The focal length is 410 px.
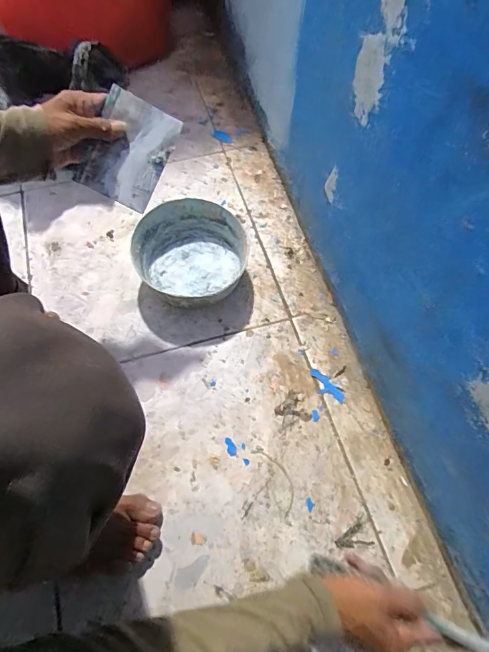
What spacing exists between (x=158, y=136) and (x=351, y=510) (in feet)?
1.768

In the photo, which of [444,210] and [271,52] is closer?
[444,210]

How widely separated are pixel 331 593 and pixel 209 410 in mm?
283

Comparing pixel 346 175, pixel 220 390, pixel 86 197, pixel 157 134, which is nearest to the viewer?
pixel 157 134

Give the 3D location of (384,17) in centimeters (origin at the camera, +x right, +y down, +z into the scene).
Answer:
(13.5, -29.8, 40.1)

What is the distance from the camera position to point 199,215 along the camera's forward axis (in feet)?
2.354

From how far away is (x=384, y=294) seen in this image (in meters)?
0.520

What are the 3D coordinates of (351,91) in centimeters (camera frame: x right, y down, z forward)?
(12.6, -27.6, 48.8)

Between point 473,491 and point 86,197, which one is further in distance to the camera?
point 86,197

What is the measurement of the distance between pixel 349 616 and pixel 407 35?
0.529m

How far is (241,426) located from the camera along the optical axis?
59.3 centimetres

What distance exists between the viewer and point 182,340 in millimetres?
657

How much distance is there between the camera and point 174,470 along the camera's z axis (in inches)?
22.14

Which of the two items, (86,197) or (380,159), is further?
(86,197)

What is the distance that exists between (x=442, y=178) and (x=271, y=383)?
14.22 inches

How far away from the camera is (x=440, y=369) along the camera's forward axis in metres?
0.445

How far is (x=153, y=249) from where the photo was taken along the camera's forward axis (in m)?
0.715

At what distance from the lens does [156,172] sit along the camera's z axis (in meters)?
0.506

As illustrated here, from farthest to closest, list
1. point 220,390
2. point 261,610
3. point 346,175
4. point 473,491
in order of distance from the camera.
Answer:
1. point 220,390
2. point 346,175
3. point 473,491
4. point 261,610

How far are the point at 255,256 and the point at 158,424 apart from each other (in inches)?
13.17

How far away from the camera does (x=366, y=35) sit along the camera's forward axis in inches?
17.12

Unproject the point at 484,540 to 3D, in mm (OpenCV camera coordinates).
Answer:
(254, 227, 437)

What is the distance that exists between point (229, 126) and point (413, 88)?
593 millimetres
